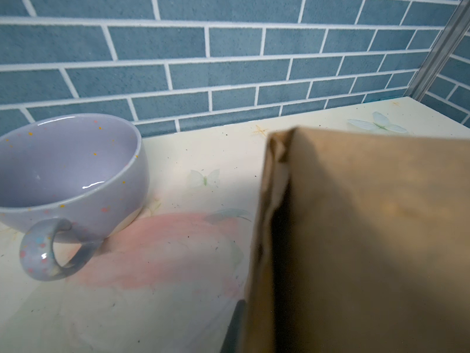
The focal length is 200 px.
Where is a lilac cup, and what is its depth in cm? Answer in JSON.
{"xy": [61, 171], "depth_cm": 20.9}
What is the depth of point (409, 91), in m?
0.56
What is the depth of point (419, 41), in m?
0.46
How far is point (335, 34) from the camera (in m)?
0.37
